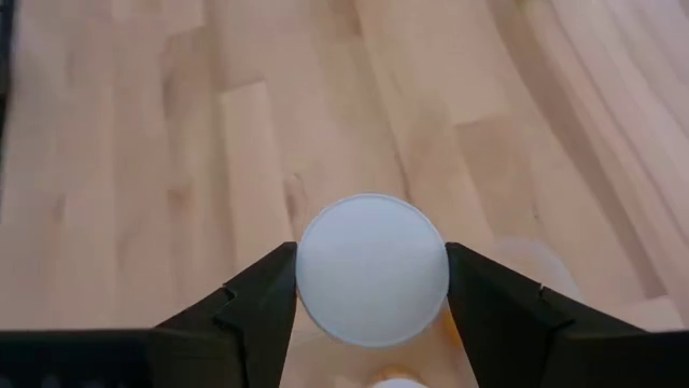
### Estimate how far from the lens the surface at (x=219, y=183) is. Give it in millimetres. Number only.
274

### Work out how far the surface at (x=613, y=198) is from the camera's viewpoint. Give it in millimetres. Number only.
242

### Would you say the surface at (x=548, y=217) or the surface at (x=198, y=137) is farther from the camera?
surface at (x=198, y=137)

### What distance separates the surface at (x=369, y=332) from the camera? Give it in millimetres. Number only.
95

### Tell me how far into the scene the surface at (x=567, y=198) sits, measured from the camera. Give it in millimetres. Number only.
245

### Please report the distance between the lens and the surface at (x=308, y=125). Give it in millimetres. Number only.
282

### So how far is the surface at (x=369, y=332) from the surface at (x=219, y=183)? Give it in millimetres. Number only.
212

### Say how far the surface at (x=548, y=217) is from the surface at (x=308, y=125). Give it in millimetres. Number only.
190

